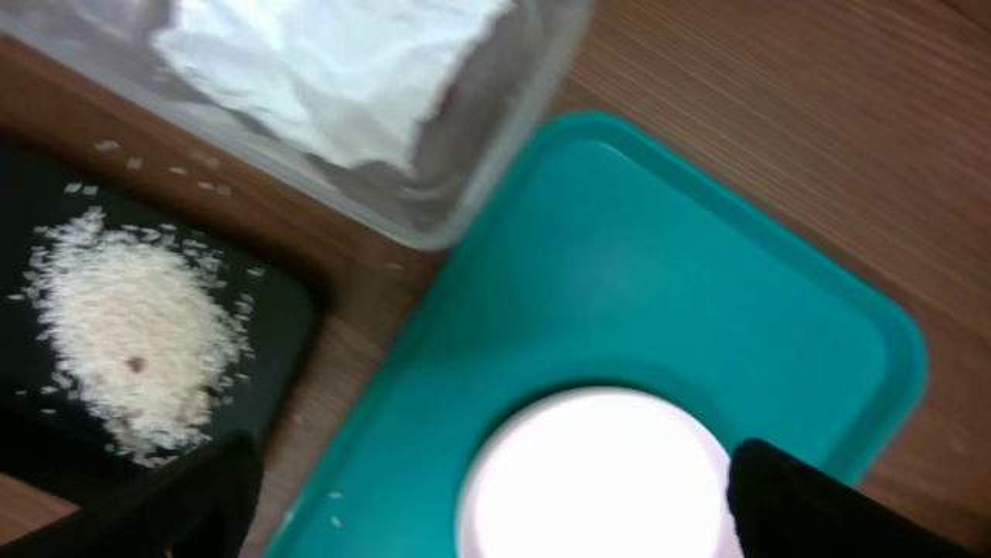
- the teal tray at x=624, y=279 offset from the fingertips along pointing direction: 228 mm
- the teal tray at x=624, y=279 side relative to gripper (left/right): Right
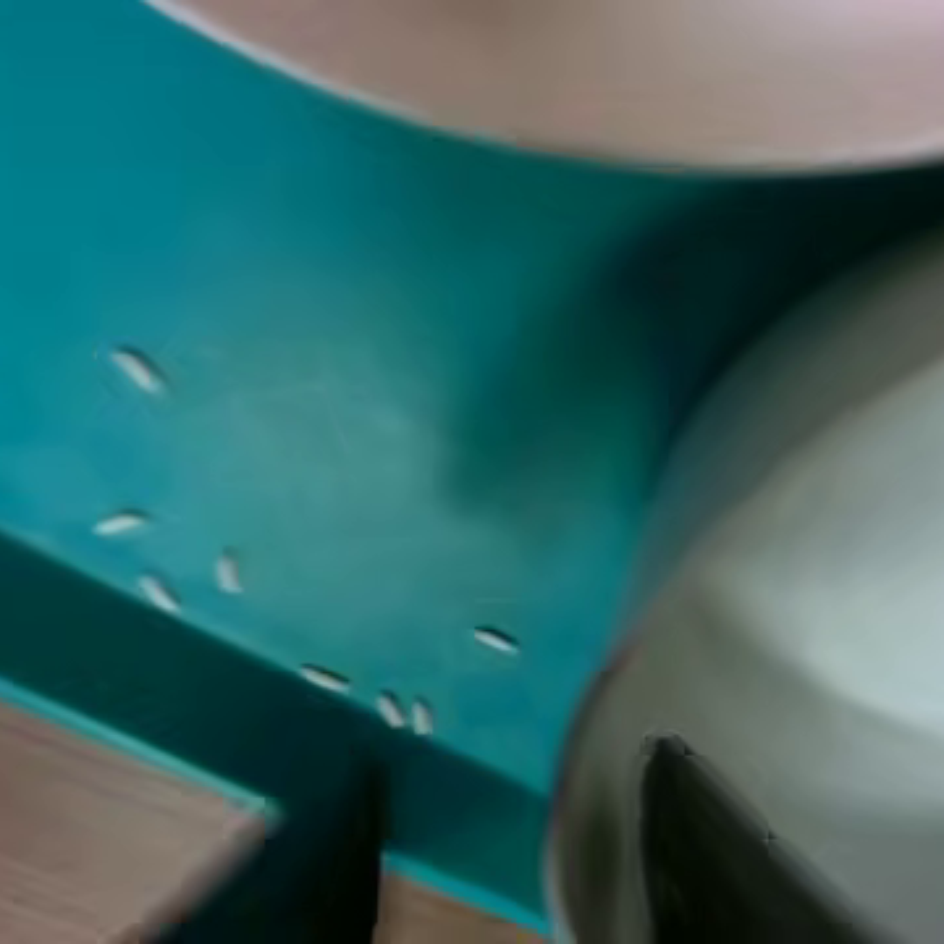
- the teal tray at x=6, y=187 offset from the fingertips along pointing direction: 33 mm
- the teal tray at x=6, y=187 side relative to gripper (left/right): Left
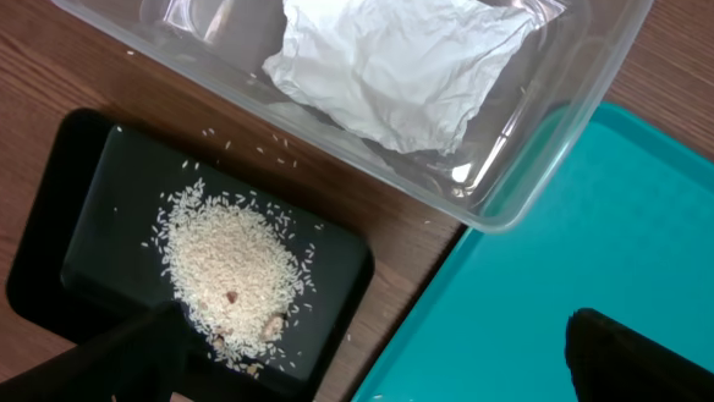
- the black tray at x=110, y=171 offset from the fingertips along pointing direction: 248 mm
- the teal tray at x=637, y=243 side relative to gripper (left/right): Right
